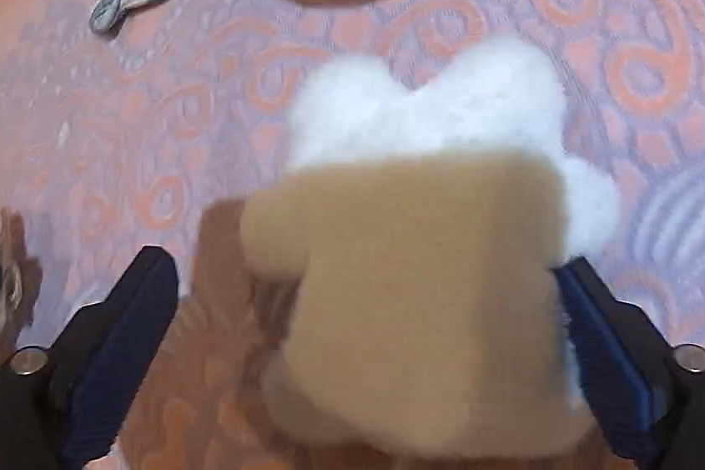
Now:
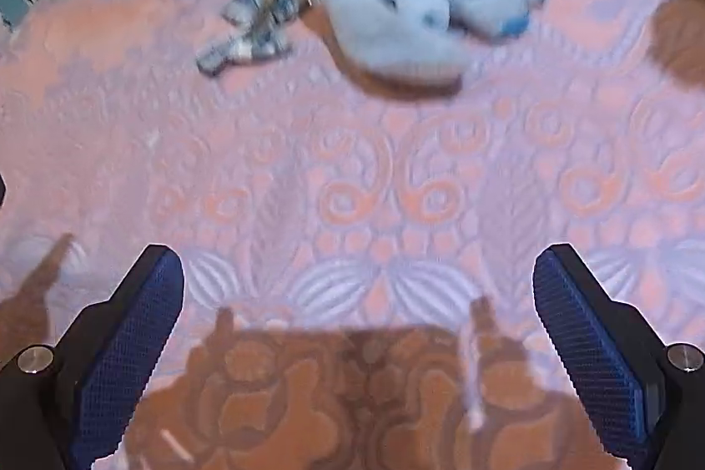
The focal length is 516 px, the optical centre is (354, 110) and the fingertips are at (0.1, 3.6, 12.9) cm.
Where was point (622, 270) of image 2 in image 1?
out of view
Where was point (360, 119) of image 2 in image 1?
[301, 41]
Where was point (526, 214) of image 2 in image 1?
[574, 129]
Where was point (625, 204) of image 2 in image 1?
[702, 89]
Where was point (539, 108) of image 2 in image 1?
out of view
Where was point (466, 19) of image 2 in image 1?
out of view
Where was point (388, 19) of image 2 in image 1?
out of view
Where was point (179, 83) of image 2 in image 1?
[78, 55]
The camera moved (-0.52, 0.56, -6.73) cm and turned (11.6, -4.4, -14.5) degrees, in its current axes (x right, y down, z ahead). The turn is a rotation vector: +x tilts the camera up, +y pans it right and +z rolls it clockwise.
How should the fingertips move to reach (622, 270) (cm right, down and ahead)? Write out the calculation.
Match in image 1: out of view, so can't triangulate
Depth ≈ 15.3 cm
Right of the camera ≈ 9.2 cm
Down from the camera ≈ 5.5 cm
Offset = (right, down, depth) - fingertips = (9.2, 5.5, 15.3) - (0.1, 3.6, 12.9) = (9.1, 1.9, 2.4) cm
If I closed now, would that point be between the fingertips? no
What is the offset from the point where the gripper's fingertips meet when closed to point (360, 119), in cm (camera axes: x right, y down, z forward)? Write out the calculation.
Match in image 1: (301, 41)
Lens distortion: small
Corrected for the turn = (301, 41) rotated by (-11.6, 4.4, 14.5) degrees = (346, 139)
Parallax in y = 139 - 119 = 20 px
Pixels from centre = 139 - 110 = 29 px
Depth = (focal length · move down - pixels from centre · move ahead) / parallax = (516 · 0.56 - 29 · (-6.73)) / 20 = (288.96 - (-195.17)) / 20 = 484.13 / 20 = 24.2 cm
Right of the camera = (x - centre x) · depth / focal length = (360 - 354) · 24.2 / 516 = 0.3 cm
Down from the camera = (y - centre y) · depth / focal length = (119 - 110) · 24.2 / 516 = 0.4 cm
Offset = (right, down, depth) - fingertips = (0.3, 0.4, 24.2) - (0.1, 3.6, 12.9) = (0.2, -3.2, 11.3) cm
If I closed now, would that point be between the fingertips? no
